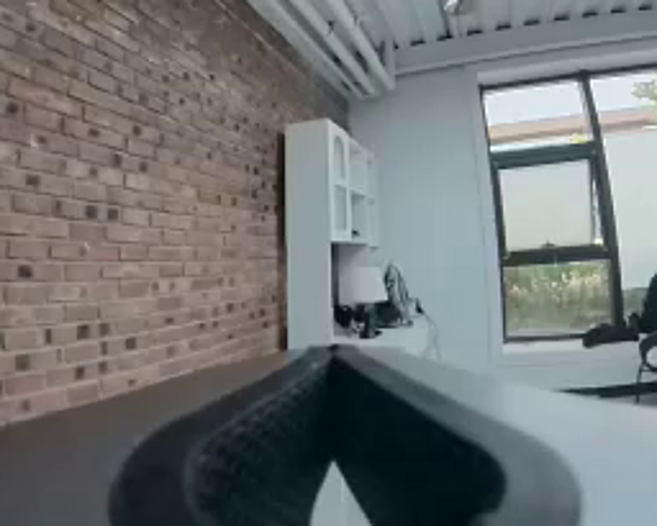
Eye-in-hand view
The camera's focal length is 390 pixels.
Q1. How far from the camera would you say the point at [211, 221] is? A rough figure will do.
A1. 157 cm.

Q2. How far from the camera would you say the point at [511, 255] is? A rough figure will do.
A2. 310 cm.

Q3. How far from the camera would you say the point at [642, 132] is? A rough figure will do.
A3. 262 cm.

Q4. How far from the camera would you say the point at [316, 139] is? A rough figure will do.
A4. 195 cm.

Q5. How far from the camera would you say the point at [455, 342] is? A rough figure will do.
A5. 296 cm.

